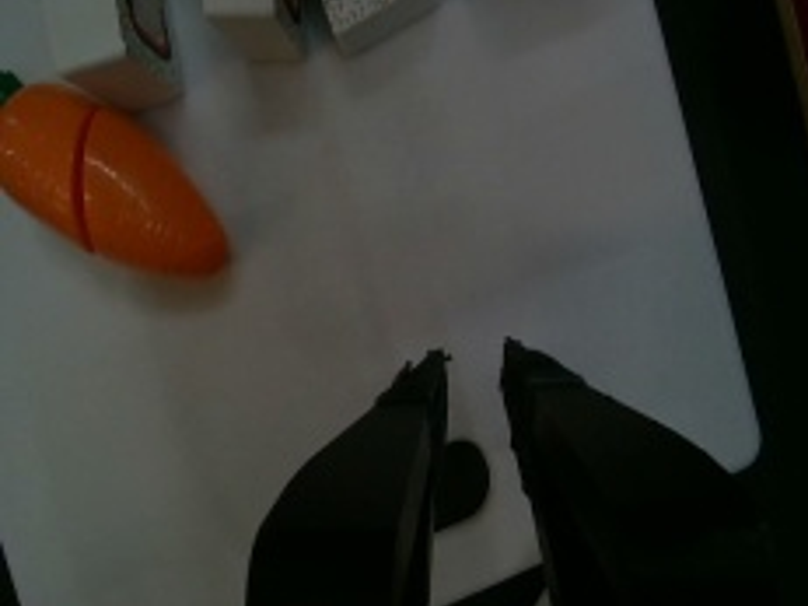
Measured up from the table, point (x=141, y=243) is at 2.6 cm.
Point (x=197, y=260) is 1.8 cm above the table.
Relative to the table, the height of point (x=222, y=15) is 3.6 cm.
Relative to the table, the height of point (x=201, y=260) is 1.7 cm.
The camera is 20.8 cm above the table.
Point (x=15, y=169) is 2.9 cm above the table.
